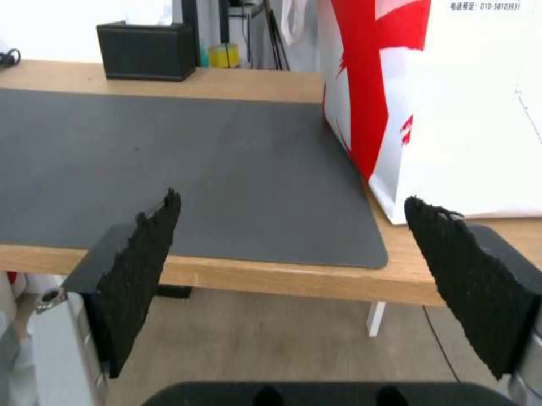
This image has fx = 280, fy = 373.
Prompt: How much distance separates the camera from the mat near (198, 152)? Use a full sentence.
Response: In this image, the depth of the mat near (198, 152) is roughly 429 mm.

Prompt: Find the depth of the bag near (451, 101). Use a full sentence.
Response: The camera is separated from the bag near (451, 101) by 261 mm.

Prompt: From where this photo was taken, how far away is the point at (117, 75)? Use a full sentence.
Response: The depth of the point at (117, 75) is 702 mm.

